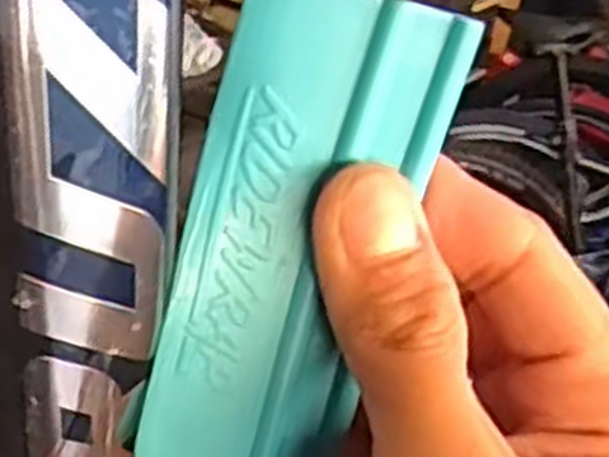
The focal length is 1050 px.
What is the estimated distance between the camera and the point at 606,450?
193mm

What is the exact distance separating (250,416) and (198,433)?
11 mm

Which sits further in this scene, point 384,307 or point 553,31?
point 553,31

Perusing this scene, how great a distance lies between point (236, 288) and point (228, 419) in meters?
0.03

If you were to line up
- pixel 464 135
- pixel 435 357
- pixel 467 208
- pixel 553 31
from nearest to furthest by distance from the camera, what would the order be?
pixel 435 357 → pixel 467 208 → pixel 553 31 → pixel 464 135

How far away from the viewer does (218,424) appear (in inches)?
8.02

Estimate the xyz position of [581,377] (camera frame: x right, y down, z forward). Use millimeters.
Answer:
(52, 28, 198)

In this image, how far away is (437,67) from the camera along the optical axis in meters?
0.20

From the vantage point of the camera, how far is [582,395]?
198mm

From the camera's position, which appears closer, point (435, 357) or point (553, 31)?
point (435, 357)

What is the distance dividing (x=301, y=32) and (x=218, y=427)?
7.7 cm

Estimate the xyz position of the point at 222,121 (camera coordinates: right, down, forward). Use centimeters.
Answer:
(-1.5, -1.9, 19.1)

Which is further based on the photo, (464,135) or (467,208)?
(464,135)

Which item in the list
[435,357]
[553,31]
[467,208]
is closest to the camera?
[435,357]

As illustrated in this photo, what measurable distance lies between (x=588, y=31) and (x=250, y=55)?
1689mm

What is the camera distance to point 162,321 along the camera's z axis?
0.640ft

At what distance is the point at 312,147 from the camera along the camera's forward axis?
194mm

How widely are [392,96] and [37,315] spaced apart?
7.5 centimetres

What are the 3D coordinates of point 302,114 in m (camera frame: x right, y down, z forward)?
(0.000, -0.021, 0.192)

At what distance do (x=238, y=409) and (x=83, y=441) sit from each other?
3.1 centimetres

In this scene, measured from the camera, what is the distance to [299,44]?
0.19 m

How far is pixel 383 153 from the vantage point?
0.20 meters

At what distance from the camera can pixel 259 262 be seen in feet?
0.65
